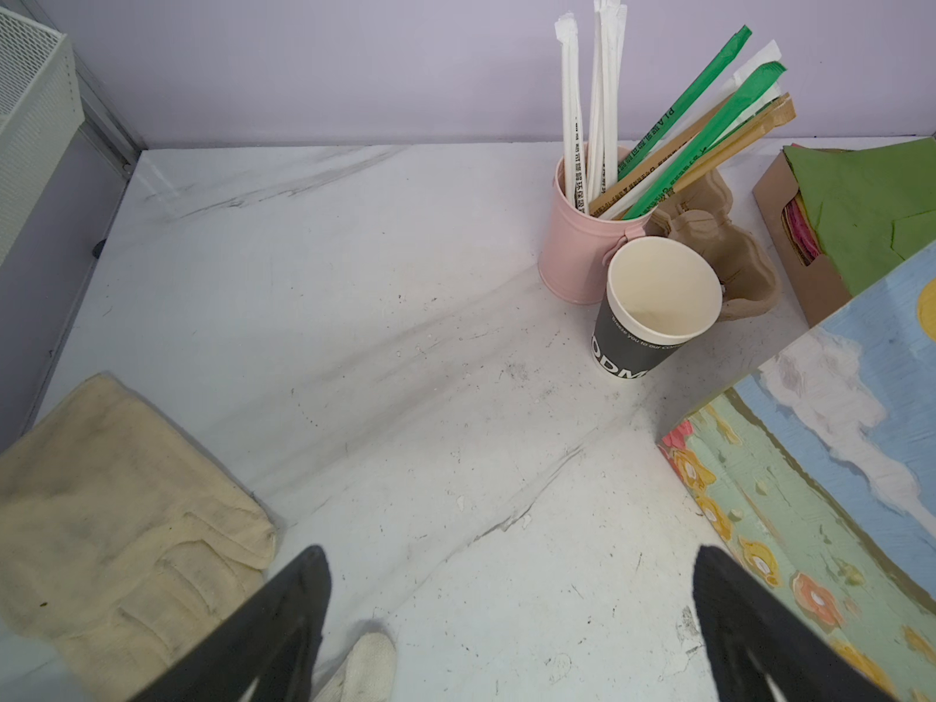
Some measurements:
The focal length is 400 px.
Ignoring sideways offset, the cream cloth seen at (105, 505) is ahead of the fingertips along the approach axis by 0.159 m.
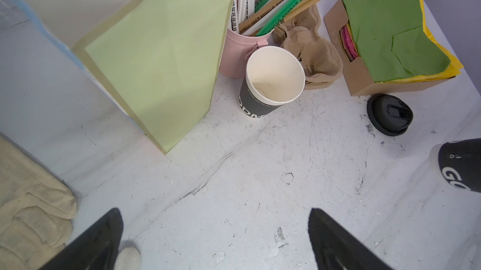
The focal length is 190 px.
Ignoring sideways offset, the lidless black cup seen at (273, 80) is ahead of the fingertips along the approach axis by 0.266 m.
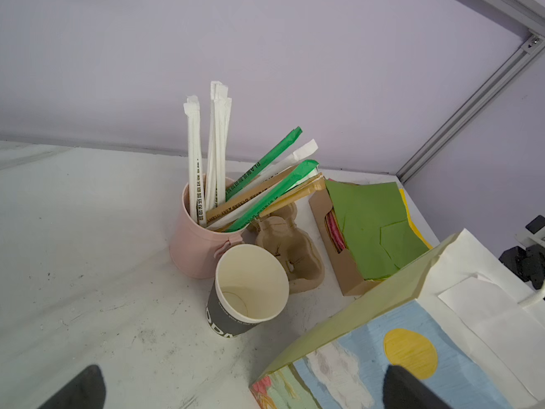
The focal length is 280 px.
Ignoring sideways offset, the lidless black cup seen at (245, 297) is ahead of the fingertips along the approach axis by 0.253 m.
